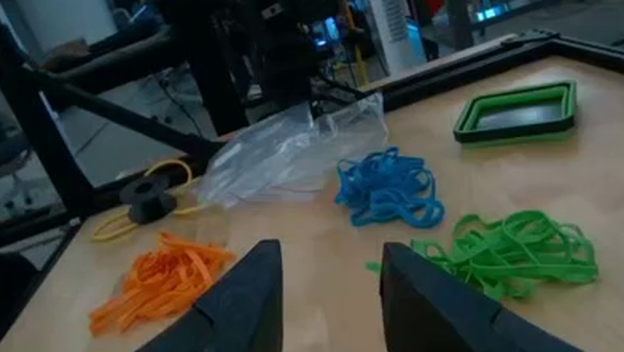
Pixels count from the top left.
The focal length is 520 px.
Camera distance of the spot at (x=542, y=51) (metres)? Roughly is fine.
0.74
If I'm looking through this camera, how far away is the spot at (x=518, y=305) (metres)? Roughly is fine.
0.33
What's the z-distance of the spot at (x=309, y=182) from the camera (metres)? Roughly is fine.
0.58
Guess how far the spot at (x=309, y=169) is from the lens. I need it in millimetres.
600
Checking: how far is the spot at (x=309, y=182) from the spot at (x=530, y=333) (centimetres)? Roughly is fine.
51
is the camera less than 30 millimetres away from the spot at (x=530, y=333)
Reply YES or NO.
NO
